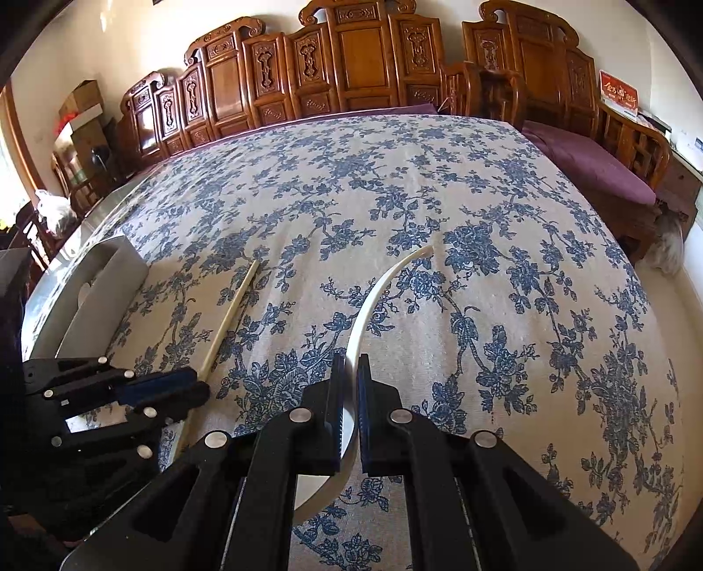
Q: Is the separation between the surface at (552, 272) and the camera under 9 cm?
Options: No | Yes
A: No
Q: Camera-to-surface at (147, 282) range?
Options: 24.7 cm | 16.0 cm | 38.3 cm | 10.3 cm
A: 24.7 cm
Q: distance the surface at (506, 424) and the surface at (147, 282)
Options: 35.4 cm | 66.8 cm
A: 35.4 cm
Q: distance the surface at (526, 283) and the surface at (191, 207)
Options: 42.0 cm | 87.4 cm
A: 42.0 cm
Q: Which has the larger depth value, the surface at (506, 424) or the surface at (526, 283)?
Options: the surface at (526, 283) | the surface at (506, 424)
A: the surface at (526, 283)
Q: In this image, which is closer: the surface at (424, 395) or the surface at (272, 95)?
Options: the surface at (272, 95) | the surface at (424, 395)
A: the surface at (424, 395)
Q: How far off is the surface at (191, 207) from whoever took this picture?
Options: 33.6 cm | 54.8 cm
A: 33.6 cm
